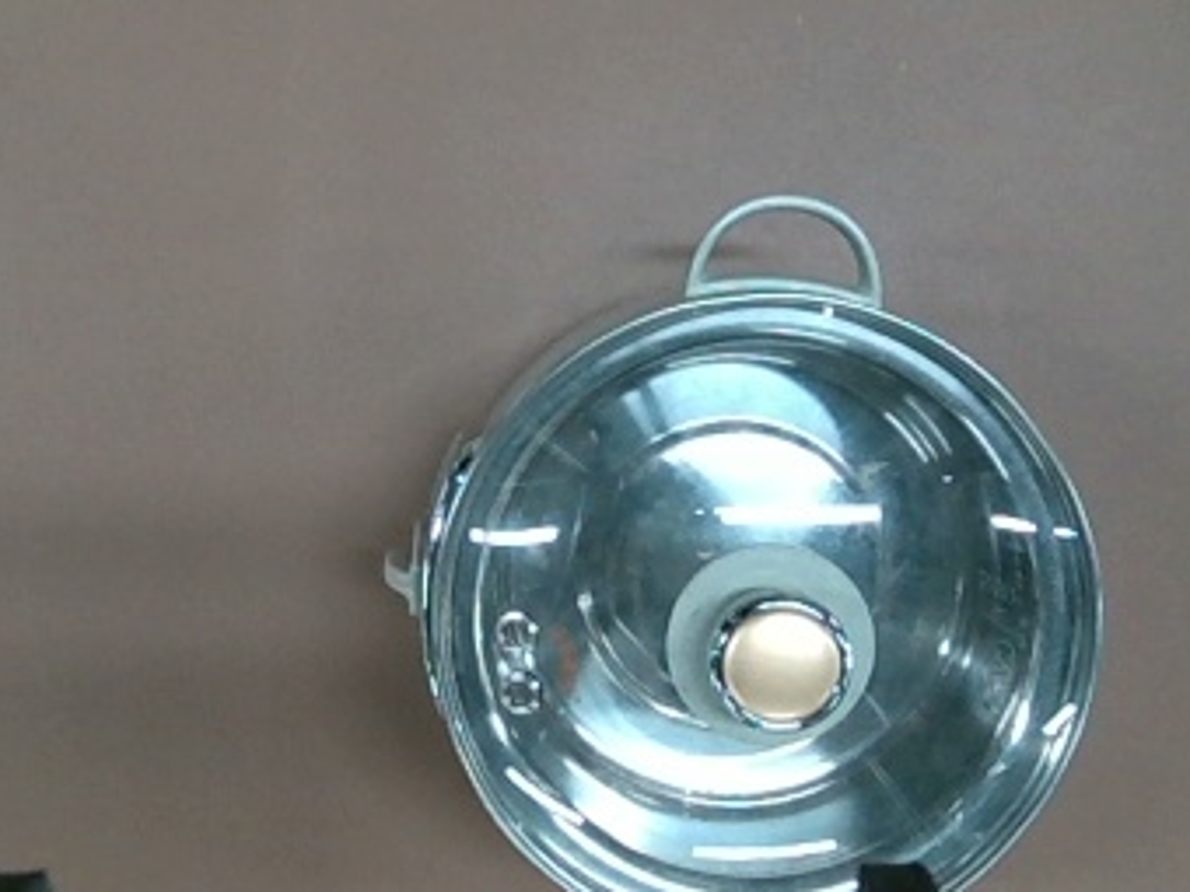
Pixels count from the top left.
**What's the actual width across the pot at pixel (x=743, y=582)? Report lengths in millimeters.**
239 mm or so.

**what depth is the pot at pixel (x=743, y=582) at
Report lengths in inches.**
Around 17.8 in.

